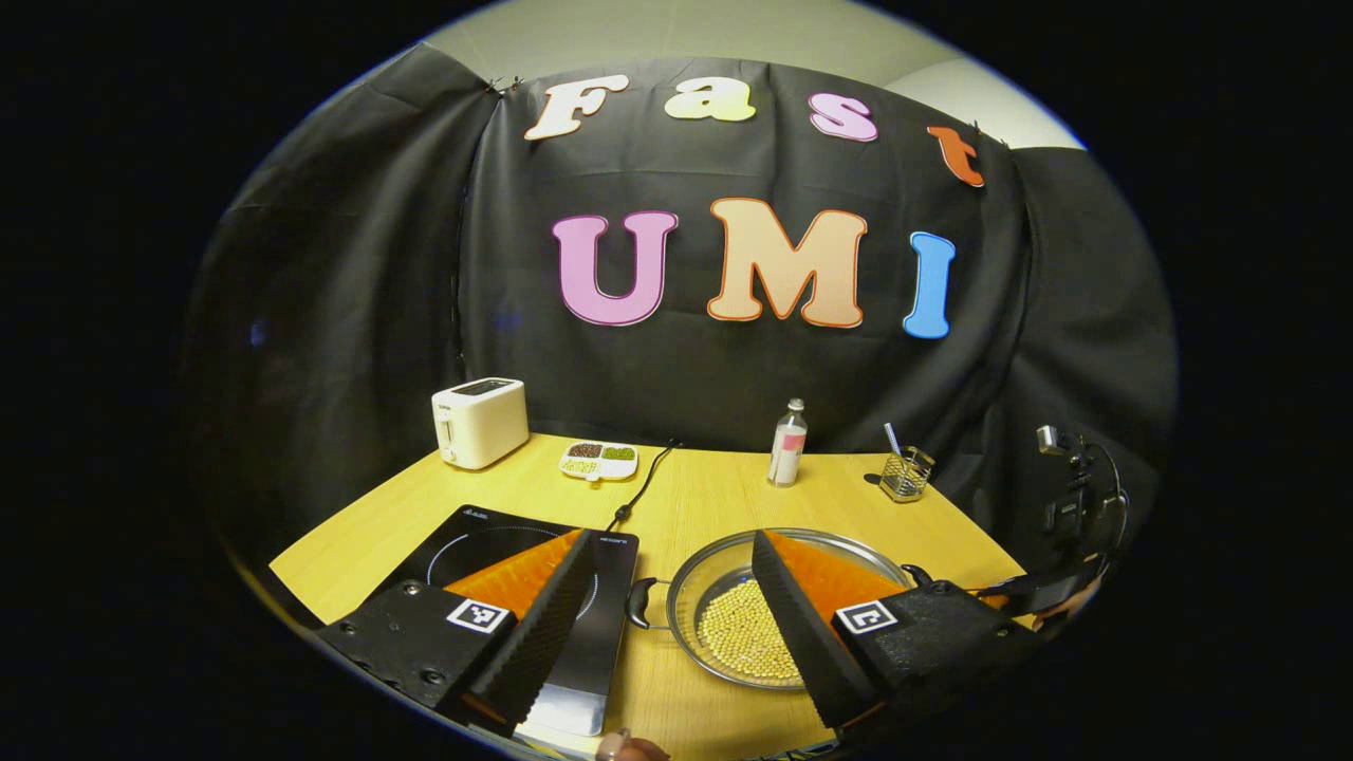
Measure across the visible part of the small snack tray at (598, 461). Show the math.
Real size ≈ 16.0 cm
Edge pixels: (560, 461), (637, 461)
Apparent size = 637 − 560 = 77 px
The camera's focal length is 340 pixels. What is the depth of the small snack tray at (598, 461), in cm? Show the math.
Depth = focal length × real size / apparent size = 340 × 16.0 / 77 = 70.6 cm
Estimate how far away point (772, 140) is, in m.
0.585
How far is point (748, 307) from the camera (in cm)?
71.4
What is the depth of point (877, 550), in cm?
40.2
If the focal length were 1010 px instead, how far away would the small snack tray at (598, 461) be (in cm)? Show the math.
Depth = focal length × real size / apparent size = 1010 × 16.0 / 77 = 209.9 cm
